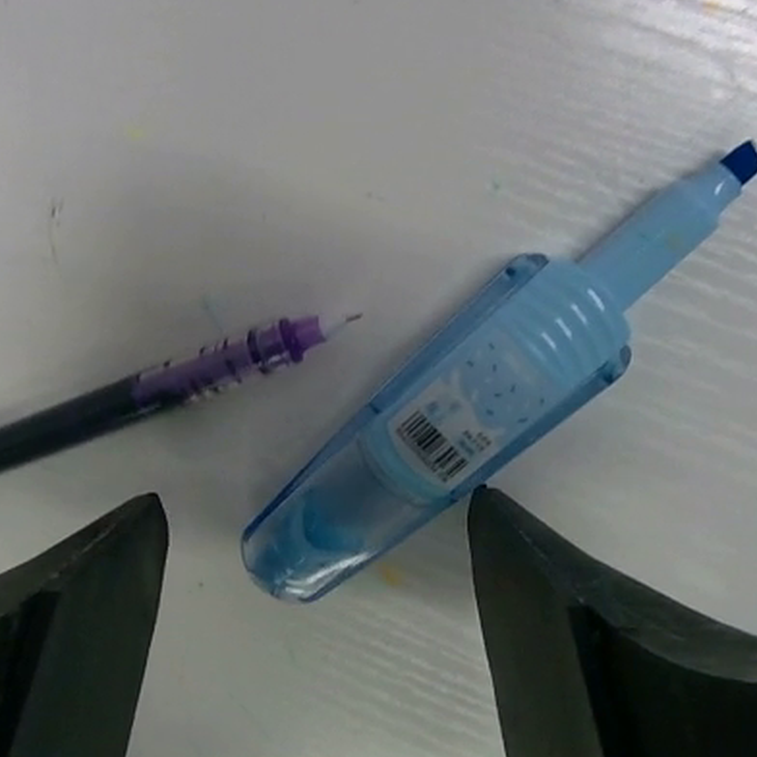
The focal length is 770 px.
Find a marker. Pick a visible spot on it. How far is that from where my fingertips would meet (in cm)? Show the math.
Where the fingertips would meet: pixel (316, 512), depth ≈ 14.9 cm
Marker: pixel (535, 348), depth ≈ 12.7 cm
Ahead = object depth - fingertip depth = 12.7 - 14.9 = -2.2 cm
Right of the fingertips ≈ 3.7 cm
Down from the fingertips ≈ -3.0 cm
Distance = √(ahead² + right² + down²) = √((-2.2)² + 3.7² + (-3.0)²) = 5.2 cm
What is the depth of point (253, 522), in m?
0.15
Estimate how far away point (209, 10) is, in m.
0.13
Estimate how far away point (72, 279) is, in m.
0.15
